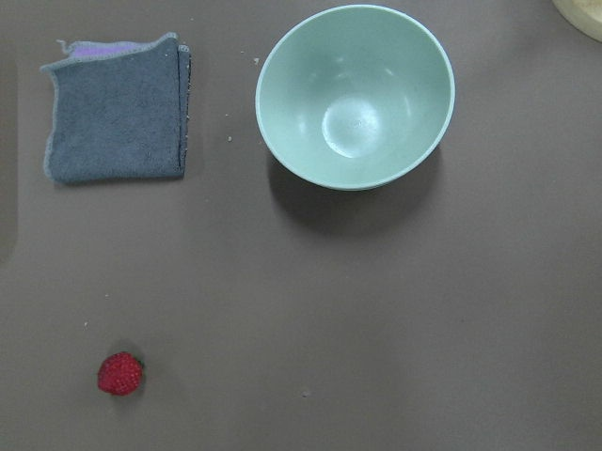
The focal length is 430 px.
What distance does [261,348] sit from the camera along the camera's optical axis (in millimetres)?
333

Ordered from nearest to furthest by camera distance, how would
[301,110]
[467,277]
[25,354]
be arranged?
[467,277] < [301,110] < [25,354]

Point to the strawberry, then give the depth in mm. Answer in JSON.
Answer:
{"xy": [121, 373], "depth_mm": 321}

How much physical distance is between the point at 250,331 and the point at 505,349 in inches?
7.29

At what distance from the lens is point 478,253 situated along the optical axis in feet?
1.046

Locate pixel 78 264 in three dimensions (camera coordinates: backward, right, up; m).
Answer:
(-0.370, -0.190, -0.034)

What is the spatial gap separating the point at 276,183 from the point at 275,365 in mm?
142

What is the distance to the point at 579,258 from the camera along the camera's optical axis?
30.7 cm

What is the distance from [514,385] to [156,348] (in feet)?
0.877

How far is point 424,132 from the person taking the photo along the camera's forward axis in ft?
0.996

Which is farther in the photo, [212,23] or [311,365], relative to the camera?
[212,23]

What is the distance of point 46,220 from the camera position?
383 millimetres

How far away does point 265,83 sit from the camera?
311 millimetres

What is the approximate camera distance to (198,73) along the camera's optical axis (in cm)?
38.3

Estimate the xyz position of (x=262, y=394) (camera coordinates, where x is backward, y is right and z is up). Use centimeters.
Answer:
(-32.7, -2.9, -12.8)

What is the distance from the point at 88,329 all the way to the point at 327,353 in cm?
19.8

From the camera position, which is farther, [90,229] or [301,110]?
[90,229]

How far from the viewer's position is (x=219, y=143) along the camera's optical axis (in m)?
0.368
